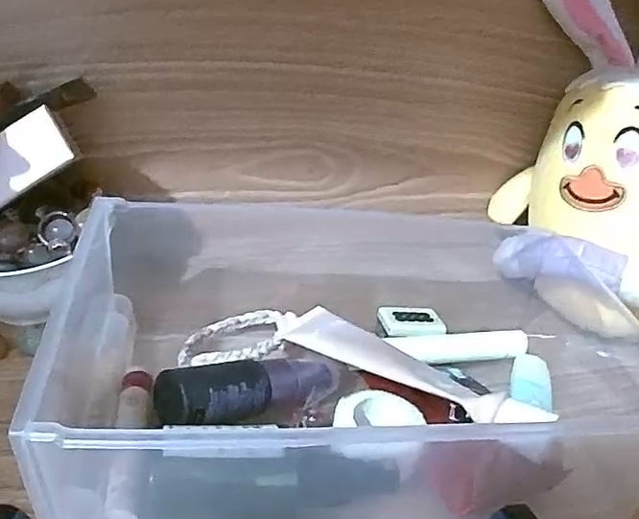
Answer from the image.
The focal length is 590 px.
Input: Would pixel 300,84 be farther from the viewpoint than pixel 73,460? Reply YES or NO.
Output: YES
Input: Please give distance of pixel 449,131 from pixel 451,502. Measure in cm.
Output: 28.9 centimetres
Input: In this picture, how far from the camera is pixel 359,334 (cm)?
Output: 28.7 centimetres
